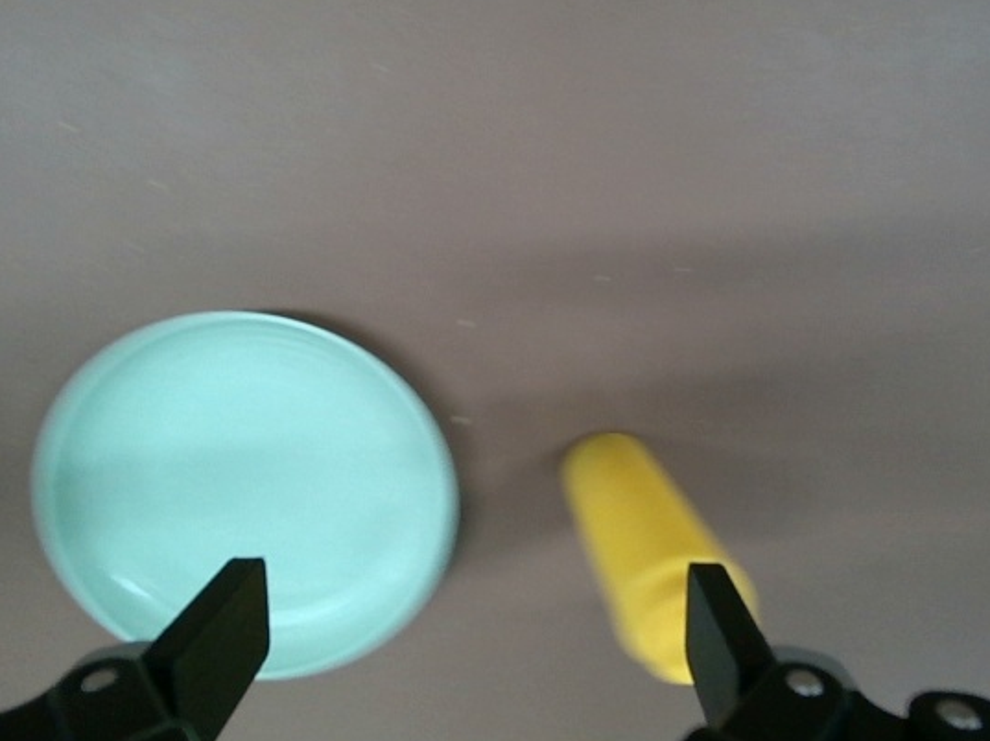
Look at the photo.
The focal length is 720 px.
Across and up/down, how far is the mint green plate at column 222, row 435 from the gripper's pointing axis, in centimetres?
14.7 to the left, then 2.4 down
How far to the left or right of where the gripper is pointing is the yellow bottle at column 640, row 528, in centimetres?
5.6 to the right
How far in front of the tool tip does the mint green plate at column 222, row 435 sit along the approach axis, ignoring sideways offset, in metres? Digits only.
0.202
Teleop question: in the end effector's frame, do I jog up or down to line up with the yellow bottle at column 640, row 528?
down
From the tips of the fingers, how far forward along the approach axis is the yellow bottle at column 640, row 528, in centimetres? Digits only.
12.3
